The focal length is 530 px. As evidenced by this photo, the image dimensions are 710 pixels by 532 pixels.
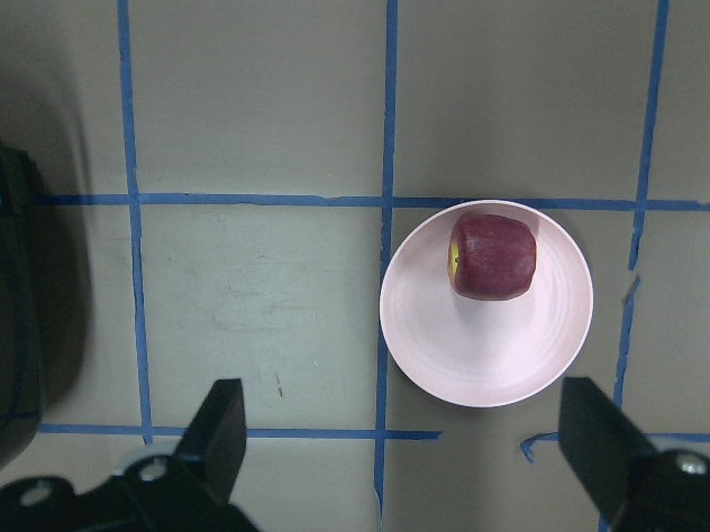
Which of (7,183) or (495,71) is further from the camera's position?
(495,71)

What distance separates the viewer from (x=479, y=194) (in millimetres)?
495

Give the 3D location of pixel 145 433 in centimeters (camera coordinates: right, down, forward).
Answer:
(-21.6, 17.3, 54.5)

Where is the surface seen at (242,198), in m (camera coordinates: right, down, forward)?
(-0.106, -0.064, 0.498)

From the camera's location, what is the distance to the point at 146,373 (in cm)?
53.2

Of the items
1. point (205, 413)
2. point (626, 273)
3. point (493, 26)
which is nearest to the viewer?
point (205, 413)

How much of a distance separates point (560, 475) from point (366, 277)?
293 millimetres

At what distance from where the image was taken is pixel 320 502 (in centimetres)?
55.6

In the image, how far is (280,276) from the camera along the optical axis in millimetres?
512

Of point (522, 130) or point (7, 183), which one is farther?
point (522, 130)

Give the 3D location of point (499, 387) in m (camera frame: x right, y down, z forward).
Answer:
(0.141, 0.120, 0.513)

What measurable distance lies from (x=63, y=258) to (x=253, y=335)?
0.644 ft

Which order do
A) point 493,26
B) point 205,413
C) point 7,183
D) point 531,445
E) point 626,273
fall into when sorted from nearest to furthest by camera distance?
point 205,413 → point 7,183 → point 493,26 → point 626,273 → point 531,445

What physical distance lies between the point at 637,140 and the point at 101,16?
500 millimetres

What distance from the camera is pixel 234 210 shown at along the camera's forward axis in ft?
1.641

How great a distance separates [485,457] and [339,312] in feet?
0.710

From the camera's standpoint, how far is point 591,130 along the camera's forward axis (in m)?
0.482

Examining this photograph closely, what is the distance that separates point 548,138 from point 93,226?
43.7 cm

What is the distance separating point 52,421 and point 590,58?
633 millimetres

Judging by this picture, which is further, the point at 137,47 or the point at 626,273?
the point at 626,273

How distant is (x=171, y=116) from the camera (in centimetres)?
48.5

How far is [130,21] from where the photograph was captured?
470mm

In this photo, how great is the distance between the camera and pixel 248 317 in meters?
0.520
